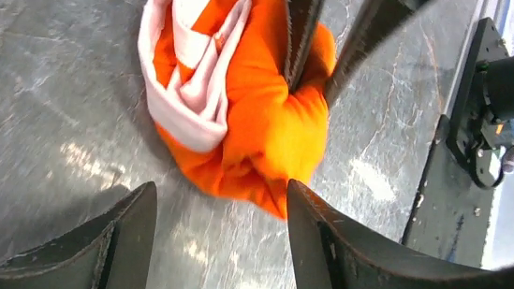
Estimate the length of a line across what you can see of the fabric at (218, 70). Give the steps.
True size ≈ 9.7 cm
Edges: (142, 21), (325, 139)
Apparent size = √((325 - 142)² + (139 - 21)²) = 218 px
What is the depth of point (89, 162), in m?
0.150
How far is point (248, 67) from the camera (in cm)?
16.4
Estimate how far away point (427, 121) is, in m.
0.321
